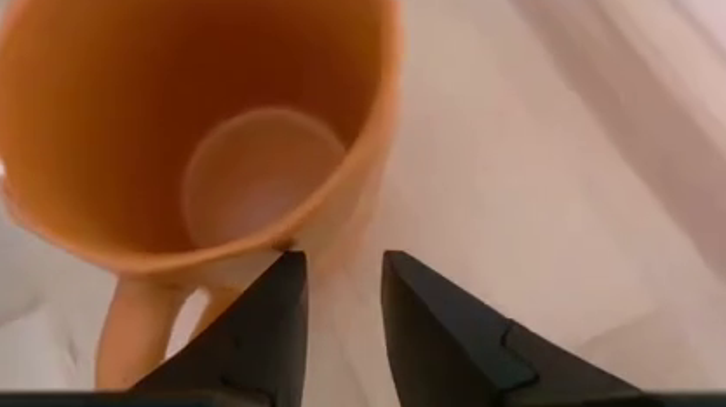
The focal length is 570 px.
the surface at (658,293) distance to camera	18 cm
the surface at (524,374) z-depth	7 cm
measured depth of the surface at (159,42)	15 cm
